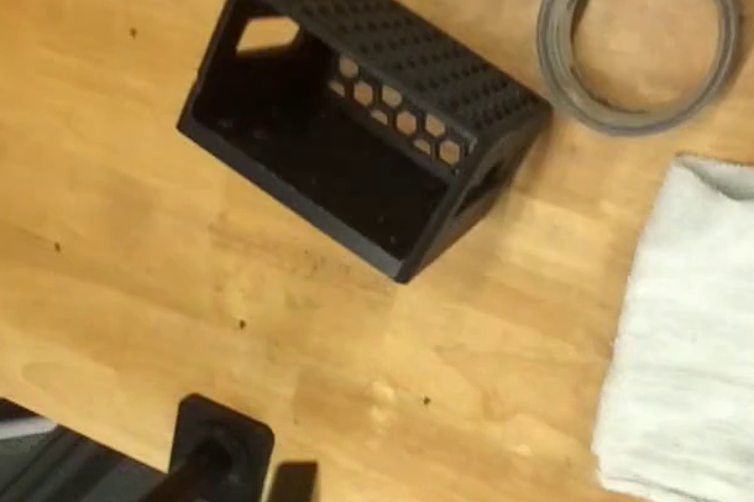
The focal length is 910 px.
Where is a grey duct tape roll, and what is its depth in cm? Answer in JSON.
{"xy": [618, 121], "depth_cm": 45.2}
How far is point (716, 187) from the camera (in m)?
0.473
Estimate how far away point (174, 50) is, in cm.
56.1
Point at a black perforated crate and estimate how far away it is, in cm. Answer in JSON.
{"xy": [349, 106], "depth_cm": 50.0}
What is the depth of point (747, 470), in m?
0.526
